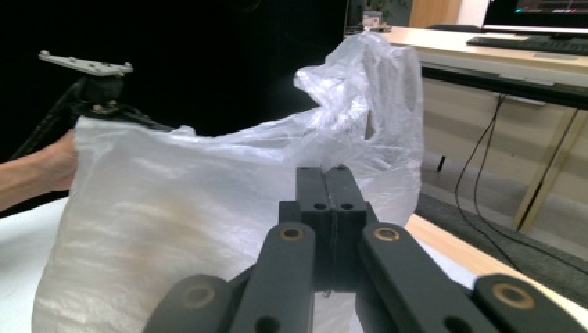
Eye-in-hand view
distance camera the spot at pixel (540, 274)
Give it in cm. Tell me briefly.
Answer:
The estimated depth of the spot at pixel (540, 274) from the camera is 121.3 centimetres.
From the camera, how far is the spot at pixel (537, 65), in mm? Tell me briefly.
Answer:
Relative to the camera, the spot at pixel (537, 65) sits at a depth of 1085 millimetres.
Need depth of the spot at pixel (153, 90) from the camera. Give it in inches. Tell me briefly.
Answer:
In this image, the depth of the spot at pixel (153, 90) is roughly 47.3 inches.
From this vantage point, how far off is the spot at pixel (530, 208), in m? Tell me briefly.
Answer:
Seen from the camera, the spot at pixel (530, 208) lies at a depth of 1.341 metres.
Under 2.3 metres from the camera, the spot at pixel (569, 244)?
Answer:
yes
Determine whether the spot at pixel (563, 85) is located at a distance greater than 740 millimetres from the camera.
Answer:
yes
